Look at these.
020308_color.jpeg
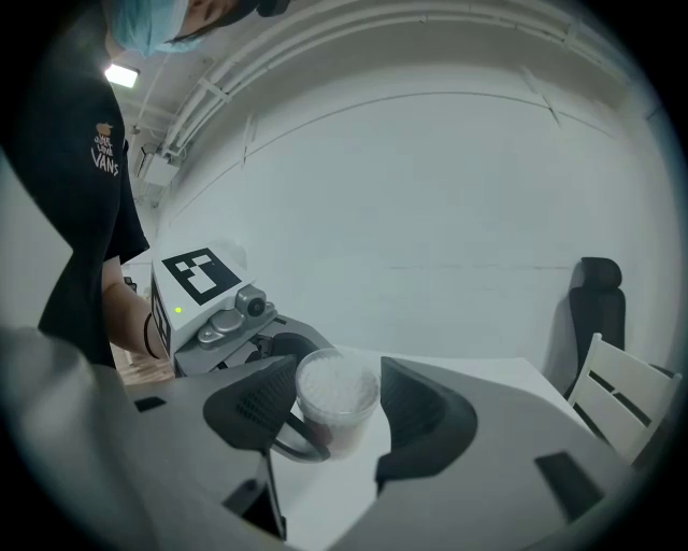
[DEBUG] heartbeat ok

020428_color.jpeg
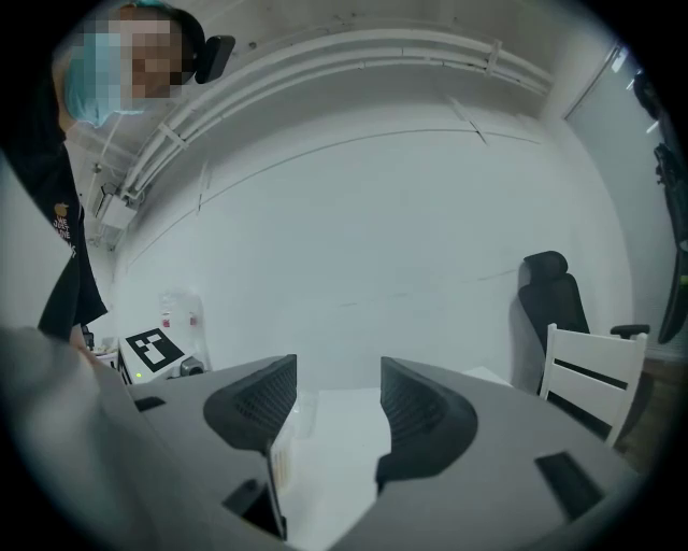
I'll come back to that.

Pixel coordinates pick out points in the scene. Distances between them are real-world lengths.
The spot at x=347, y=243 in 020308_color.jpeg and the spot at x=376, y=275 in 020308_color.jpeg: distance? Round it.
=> A string stretched from the spot at x=347, y=243 in 020308_color.jpeg to the spot at x=376, y=275 in 020308_color.jpeg would measure 23cm.
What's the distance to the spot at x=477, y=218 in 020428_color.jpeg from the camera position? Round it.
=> The distance from the camera to the spot at x=477, y=218 in 020428_color.jpeg is 74cm.
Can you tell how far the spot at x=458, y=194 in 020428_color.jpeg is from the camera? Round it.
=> The scene depth at the spot at x=458, y=194 in 020428_color.jpeg is 77cm.
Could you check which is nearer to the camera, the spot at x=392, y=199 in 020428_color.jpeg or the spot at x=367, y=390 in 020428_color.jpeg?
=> Of the two, the spot at x=392, y=199 in 020428_color.jpeg and the spot at x=367, y=390 in 020428_color.jpeg, the one nearest the camera is the spot at x=367, y=390 in 020428_color.jpeg.
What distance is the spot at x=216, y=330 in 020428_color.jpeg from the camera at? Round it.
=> The camera sees the spot at x=216, y=330 in 020428_color.jpeg at a depth of 94cm.
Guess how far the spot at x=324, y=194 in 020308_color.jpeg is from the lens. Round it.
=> The picture puts the spot at x=324, y=194 in 020308_color.jpeg at a depth of 88cm.
